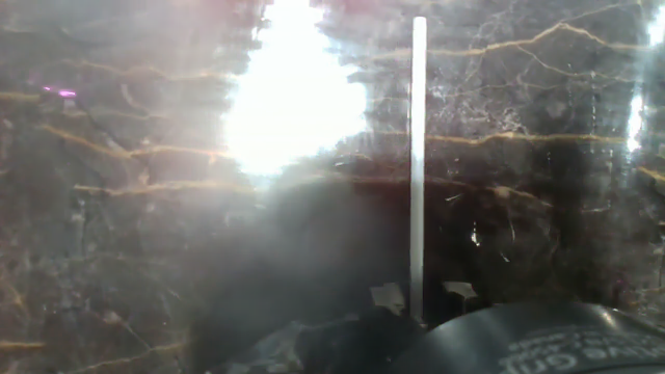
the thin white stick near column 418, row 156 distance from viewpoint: 0.207 meters
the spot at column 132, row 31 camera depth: 0.194 meters
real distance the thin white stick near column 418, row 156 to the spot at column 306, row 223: 0.058 meters
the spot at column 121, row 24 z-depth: 0.194 meters
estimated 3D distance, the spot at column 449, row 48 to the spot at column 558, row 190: 0.080 meters
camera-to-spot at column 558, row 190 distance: 0.212 meters
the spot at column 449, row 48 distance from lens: 0.203 meters
